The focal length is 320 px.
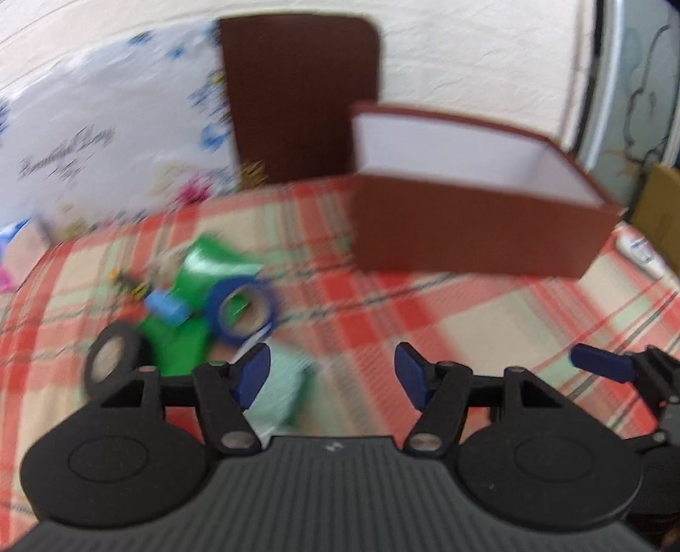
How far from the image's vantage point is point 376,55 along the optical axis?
352mm

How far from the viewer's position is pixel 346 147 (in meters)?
0.43

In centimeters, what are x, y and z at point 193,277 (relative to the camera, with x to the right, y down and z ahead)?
(-10.9, 0.2, 23.5)

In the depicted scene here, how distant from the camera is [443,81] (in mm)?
421

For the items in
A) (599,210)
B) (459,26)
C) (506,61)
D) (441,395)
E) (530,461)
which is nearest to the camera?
(530,461)

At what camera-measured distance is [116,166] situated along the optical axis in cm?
33.6

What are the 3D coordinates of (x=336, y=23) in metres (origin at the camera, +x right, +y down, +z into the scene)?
(0.007, -0.323, 0.309)

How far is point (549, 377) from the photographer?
0.697ft

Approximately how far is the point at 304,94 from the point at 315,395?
1.166 ft

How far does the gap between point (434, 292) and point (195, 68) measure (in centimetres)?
37.4

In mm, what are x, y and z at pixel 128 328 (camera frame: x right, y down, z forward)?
(-156, 41, 204)

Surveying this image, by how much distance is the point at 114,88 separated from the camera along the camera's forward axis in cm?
27.0

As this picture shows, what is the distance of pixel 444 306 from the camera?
0.894 ft

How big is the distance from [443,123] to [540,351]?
0.963 feet

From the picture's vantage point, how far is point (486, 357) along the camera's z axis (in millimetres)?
232

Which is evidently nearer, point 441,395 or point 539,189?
point 441,395

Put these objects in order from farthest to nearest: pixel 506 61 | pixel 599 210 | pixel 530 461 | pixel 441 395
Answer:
pixel 506 61 > pixel 599 210 > pixel 441 395 > pixel 530 461

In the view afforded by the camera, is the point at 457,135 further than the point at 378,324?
Yes

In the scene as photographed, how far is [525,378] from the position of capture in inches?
3.16

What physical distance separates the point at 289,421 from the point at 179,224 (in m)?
0.28

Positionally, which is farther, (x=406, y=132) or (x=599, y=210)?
(x=406, y=132)

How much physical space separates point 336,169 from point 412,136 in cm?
12.7

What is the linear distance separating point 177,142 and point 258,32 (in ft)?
0.58
